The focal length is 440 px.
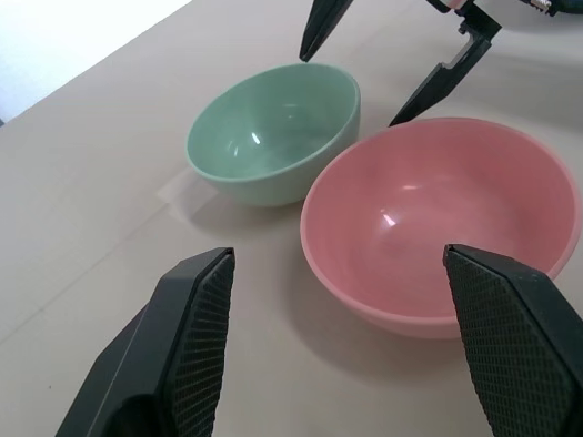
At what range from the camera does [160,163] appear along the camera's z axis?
438 mm

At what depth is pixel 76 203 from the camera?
0.444 meters

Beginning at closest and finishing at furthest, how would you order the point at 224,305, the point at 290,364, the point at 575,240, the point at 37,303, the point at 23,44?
the point at 224,305 < the point at 575,240 < the point at 290,364 < the point at 37,303 < the point at 23,44

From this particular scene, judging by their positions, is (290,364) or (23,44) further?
(23,44)

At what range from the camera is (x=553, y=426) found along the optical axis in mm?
60

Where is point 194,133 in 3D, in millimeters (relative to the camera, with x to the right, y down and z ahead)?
(-74, -65, 337)

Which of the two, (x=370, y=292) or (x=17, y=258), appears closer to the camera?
(x=370, y=292)

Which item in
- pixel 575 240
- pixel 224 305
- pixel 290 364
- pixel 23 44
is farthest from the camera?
pixel 23 44

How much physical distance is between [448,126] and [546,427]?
8.90 inches

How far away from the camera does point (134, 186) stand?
0.426m

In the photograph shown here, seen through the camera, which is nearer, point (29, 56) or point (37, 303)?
point (37, 303)

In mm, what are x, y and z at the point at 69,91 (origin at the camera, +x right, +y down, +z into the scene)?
(-343, -197, 680)

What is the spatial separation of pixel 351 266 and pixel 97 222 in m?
0.263

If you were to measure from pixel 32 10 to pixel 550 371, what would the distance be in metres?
0.890

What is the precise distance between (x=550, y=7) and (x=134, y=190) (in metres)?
0.357

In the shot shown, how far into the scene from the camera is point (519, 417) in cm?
6.9

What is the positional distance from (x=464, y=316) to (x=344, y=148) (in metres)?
0.209

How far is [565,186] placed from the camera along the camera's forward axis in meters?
0.208

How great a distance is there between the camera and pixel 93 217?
0.416m

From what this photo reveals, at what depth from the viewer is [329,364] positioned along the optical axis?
238 millimetres

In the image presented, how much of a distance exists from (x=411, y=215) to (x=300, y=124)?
13.7cm

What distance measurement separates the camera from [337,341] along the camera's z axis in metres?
0.247

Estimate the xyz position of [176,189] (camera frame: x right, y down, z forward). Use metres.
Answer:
(-0.105, -0.027, 0.401)
